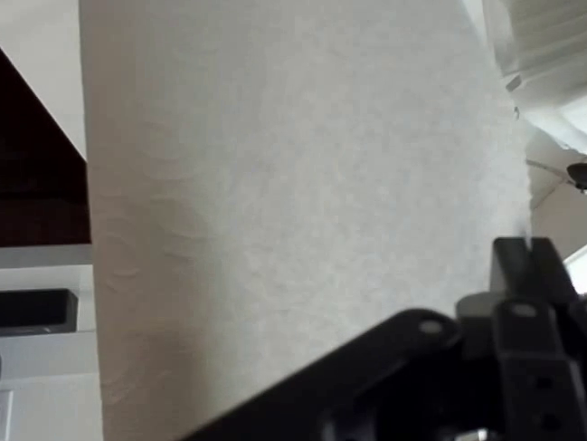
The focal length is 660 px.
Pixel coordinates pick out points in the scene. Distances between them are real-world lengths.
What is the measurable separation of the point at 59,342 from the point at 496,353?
1.806 meters

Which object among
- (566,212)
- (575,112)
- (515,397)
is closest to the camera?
(515,397)

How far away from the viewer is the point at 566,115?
26.7cm

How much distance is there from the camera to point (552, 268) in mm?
140

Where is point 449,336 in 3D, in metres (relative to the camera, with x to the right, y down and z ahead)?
(0.027, 0.020, 0.115)

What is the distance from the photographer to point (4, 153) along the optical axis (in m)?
1.271

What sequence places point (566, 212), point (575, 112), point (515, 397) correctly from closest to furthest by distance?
point (515, 397)
point (575, 112)
point (566, 212)

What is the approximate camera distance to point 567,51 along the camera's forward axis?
25.8 centimetres

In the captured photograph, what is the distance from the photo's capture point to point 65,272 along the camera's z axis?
1228 millimetres

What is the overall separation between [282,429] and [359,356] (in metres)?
0.021

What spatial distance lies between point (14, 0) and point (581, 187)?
457mm

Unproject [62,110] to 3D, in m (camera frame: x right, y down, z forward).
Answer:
(-0.216, -0.106, 0.676)

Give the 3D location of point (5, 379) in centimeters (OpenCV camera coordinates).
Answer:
(-69.5, 39.1, 177.8)

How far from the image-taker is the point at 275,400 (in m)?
0.101

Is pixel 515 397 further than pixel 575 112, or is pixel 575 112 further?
pixel 575 112

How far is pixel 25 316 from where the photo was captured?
1.327 m

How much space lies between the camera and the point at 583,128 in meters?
0.280

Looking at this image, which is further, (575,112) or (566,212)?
(566,212)

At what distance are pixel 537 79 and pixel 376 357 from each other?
19.7cm

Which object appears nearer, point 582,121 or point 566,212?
point 582,121

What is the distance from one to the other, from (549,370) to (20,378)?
185.4 centimetres

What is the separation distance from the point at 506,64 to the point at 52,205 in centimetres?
107.7

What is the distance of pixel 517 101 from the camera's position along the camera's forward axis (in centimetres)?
27.1
